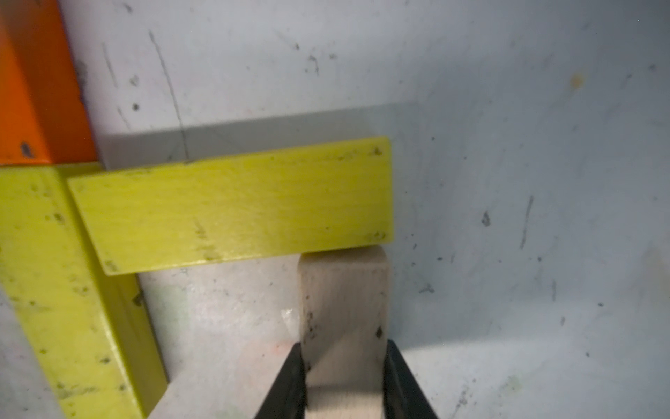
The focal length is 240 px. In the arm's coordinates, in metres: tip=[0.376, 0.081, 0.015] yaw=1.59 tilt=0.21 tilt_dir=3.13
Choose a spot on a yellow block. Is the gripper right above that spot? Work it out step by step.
Yellow block: pixel (301, 199)
Going straight down, the gripper lands at: (339, 351)
Error right in the picture: about -0.012 m
Error up in the picture: about 0.060 m
Picture right, in the arm's axes = (cos(yaw), sin(yaw)) = (cos(1.59), sin(1.59)) = (-0.019, 1.000)
Picture up, in the arm's axes = (-sin(yaw), cos(yaw)) = (-1.000, -0.019)
Move = error right * picture right + error up * picture up = -0.012 * (-0.019, 1.000) + 0.060 * (-1.000, -0.019) = (-0.060, -0.013) m
Target = tip + move = (0.376, 0.081) + (-0.060, -0.013) = (0.316, 0.068) m
Length of the move = sqrt((-0.060)^2 + (-0.013)^2) = 0.061 m
Lined up (within 0.02 m)? 0.061 >= 0.02, so no
